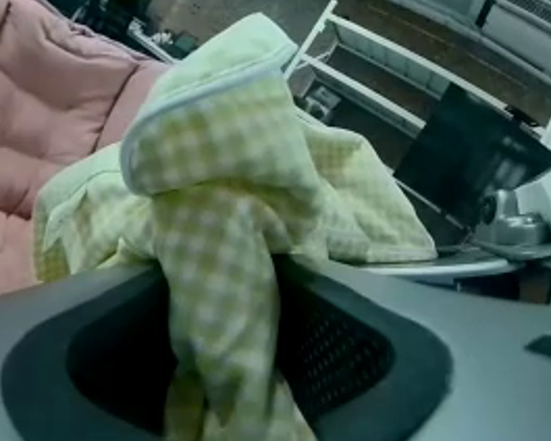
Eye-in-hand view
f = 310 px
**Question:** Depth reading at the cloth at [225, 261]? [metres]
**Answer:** 0.10 meters

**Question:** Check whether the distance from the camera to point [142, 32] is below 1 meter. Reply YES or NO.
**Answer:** NO

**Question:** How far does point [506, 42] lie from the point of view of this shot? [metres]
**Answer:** 2.30 meters

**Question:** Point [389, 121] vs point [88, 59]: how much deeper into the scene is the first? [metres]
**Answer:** 2.12 meters

